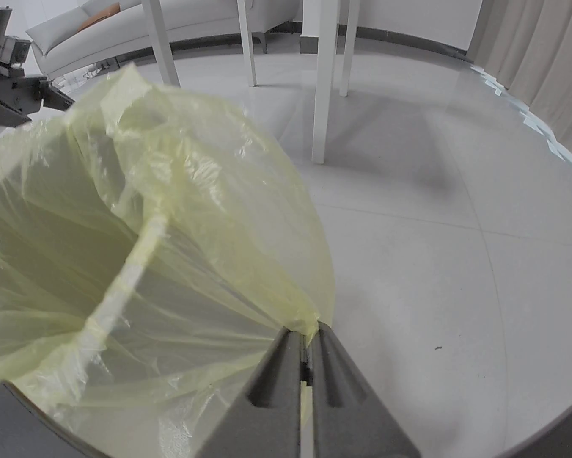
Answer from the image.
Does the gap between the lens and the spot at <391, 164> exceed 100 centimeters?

No.

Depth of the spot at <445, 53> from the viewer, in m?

1.132

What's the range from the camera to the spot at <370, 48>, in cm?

106.1

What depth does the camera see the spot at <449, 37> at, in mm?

1018

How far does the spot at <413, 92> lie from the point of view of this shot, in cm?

65.3

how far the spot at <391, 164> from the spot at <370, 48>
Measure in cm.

123.1

